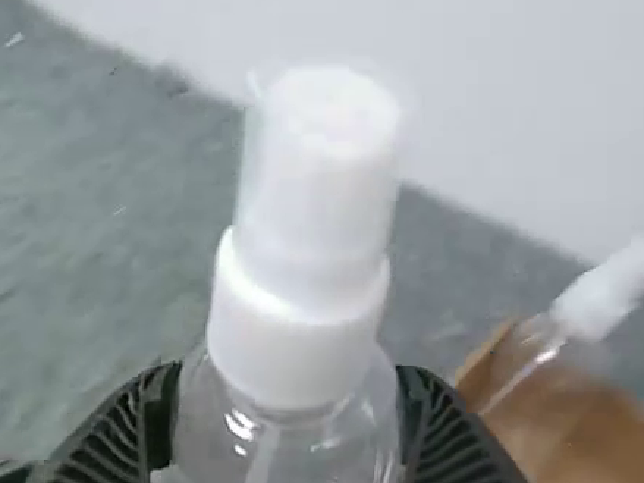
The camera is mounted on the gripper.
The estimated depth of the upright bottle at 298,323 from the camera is 10.5 cm.
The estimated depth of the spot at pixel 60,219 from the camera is 40.0 cm.
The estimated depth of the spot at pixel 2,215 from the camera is 39.7 cm.
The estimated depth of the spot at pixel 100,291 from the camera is 36.4 cm.
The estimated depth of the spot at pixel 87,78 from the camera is 50.7 cm.
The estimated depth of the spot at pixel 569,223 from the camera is 45.9 cm.
